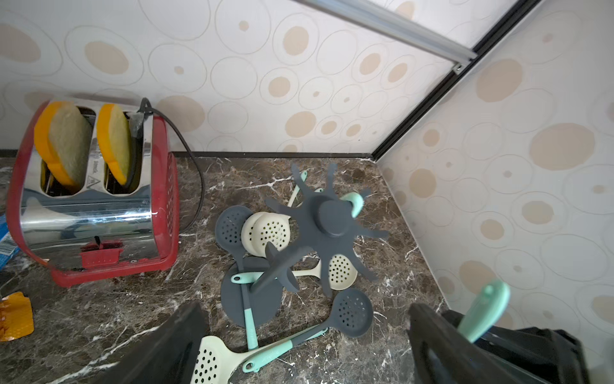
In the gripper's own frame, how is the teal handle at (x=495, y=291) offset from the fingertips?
right: 13.5 cm; down: 3.9 cm; forward: 4.2 cm
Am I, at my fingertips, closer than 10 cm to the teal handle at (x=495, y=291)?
no
